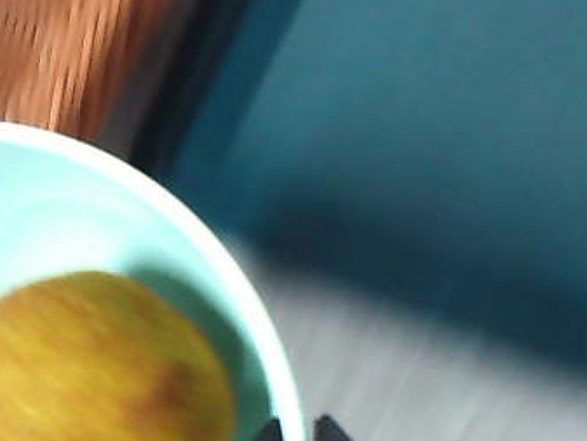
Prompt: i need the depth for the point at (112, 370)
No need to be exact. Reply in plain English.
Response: Somewhere near 13cm.

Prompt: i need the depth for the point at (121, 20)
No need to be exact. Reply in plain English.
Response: Somewhere near 26cm.

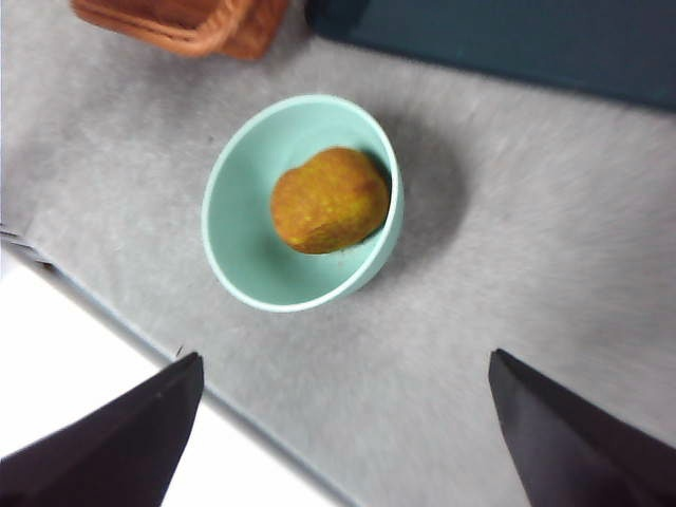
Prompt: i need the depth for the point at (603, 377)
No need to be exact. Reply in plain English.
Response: Somewhere near 22cm.

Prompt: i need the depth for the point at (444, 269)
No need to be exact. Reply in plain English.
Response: Somewhere near 27cm.

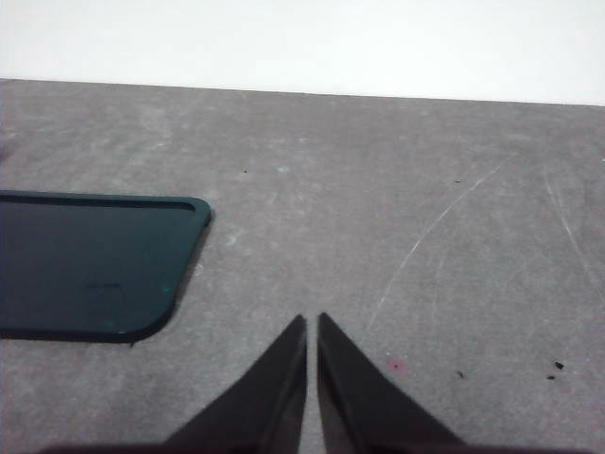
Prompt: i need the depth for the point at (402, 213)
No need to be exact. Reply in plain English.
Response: Somewhere near 39cm.

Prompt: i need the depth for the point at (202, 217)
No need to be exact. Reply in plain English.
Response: Somewhere near 36cm.

